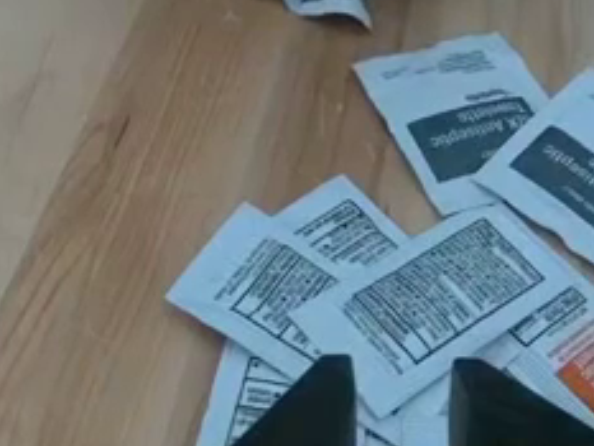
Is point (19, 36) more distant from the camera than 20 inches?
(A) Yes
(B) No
(B)
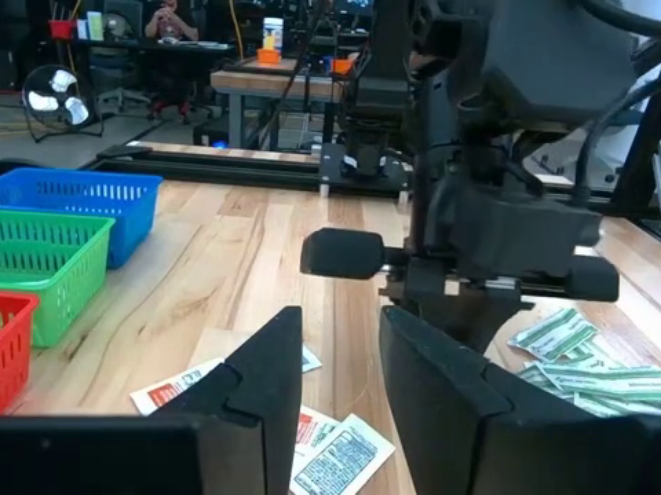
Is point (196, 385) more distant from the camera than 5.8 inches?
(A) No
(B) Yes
(A)
